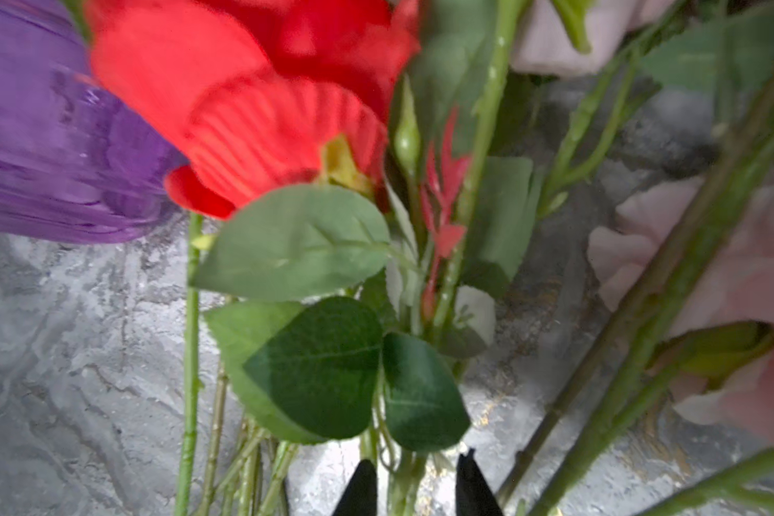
**Question:** By how much should the gripper move forward to bring its tips level with the stem at column 191, row 327?
**Answer:** Around 86 millimetres

**Question:** displacement to the red rose at column 258, row 63, fingertip origin, gripper axes
**Answer:** 27 millimetres to the left, 91 millimetres up, 10 millimetres forward

**Question:** The stem at column 191, row 327 right of the gripper?
**Answer:** No

